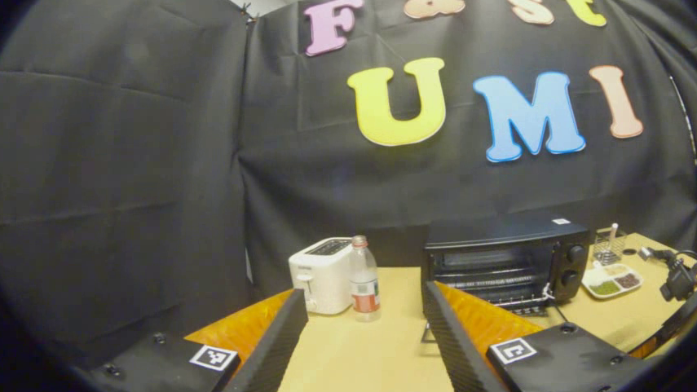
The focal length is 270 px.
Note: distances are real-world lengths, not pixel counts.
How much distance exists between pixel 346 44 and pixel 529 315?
3.988ft

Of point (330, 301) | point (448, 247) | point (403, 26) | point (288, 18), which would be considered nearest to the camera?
point (448, 247)

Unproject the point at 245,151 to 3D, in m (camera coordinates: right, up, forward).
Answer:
(-0.418, 0.195, 0.984)

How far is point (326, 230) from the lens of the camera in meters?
0.97

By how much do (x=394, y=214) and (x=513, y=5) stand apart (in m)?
1.12

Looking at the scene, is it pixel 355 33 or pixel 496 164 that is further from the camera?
pixel 355 33

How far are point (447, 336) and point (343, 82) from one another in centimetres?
99.5

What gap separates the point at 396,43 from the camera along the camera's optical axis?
2.774 feet

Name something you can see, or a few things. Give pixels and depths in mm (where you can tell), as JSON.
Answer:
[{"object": "black oven", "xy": [504, 259], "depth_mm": 620}, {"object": "wooden bench", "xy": [355, 380]}, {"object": "white divided dish", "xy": [612, 279]}, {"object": "clear bottle", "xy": [364, 279]}, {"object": "small wire basket", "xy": [608, 245]}, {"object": "white toaster", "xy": [321, 274], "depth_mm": 576}]

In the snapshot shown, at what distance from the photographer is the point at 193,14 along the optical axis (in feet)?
2.36

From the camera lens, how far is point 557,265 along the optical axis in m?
0.39

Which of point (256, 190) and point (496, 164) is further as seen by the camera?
point (256, 190)

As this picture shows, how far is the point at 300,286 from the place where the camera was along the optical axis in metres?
0.60

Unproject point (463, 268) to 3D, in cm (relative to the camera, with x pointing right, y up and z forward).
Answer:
(31.8, -23.7, 65.6)

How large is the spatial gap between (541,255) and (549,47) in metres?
0.84

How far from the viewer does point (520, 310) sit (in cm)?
42.2

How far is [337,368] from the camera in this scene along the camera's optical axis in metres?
0.40

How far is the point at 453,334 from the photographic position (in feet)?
0.29
